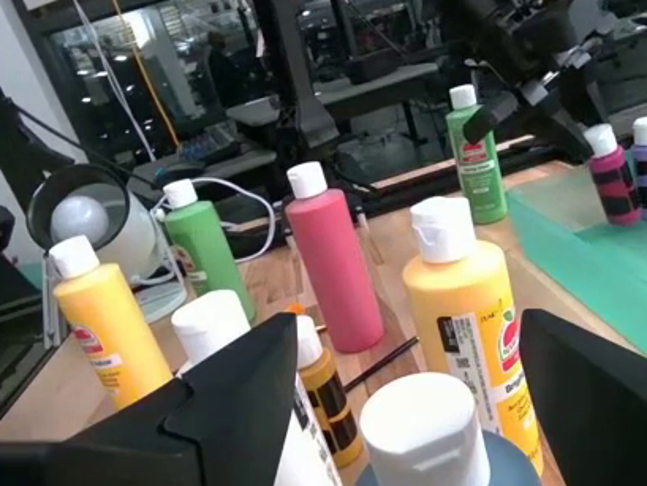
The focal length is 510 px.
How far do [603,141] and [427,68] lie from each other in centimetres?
81.2

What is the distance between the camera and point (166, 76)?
3856mm

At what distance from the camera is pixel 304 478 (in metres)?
0.22

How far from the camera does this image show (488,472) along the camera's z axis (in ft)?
0.40

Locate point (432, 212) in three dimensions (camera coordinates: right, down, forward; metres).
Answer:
(0.049, -0.014, 0.226)

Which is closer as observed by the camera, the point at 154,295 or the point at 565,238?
the point at 565,238

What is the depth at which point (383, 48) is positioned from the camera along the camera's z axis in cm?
126.1

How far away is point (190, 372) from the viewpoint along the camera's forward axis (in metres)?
0.08

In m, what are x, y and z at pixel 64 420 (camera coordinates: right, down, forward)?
(-0.240, 0.165, 0.497)

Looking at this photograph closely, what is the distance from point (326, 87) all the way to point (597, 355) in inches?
52.82

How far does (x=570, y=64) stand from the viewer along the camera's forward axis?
0.45 meters

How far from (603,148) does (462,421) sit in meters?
0.43

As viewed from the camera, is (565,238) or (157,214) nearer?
(565,238)

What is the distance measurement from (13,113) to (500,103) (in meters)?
0.61

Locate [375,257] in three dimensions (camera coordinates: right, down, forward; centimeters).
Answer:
(6.5, 1.7, 61.9)

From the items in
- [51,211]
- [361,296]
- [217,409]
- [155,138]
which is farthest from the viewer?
[155,138]

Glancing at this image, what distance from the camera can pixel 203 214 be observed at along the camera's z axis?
0.52 metres

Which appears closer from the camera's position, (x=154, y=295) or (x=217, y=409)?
(x=217, y=409)

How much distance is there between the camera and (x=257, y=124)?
3.936ft

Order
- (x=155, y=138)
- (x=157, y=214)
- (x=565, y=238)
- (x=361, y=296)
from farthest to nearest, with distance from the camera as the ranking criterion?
(x=155, y=138) > (x=157, y=214) > (x=361, y=296) > (x=565, y=238)

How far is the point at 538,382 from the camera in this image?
0.09m

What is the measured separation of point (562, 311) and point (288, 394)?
0.37 m

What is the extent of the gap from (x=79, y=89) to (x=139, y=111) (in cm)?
42.1
